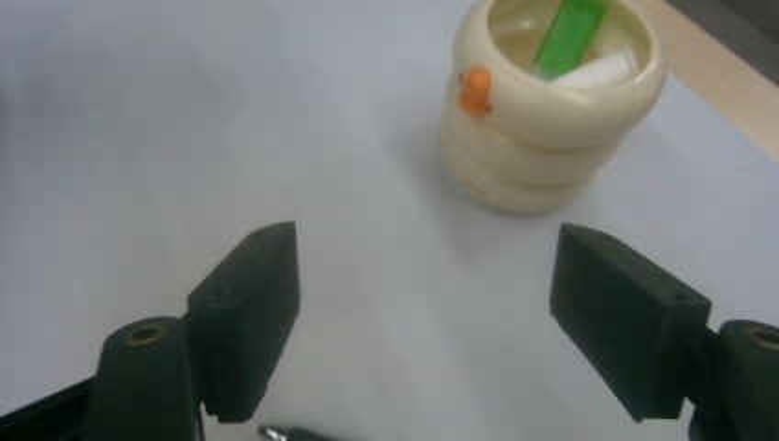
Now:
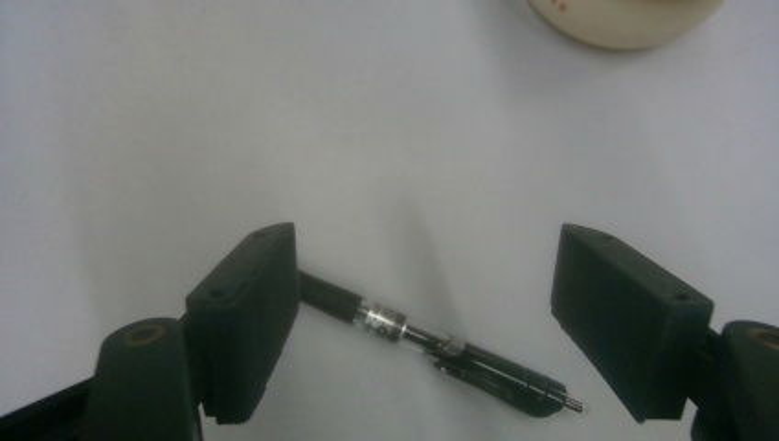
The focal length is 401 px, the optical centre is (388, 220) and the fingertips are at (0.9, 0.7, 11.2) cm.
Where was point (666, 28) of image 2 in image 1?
[559, 196]
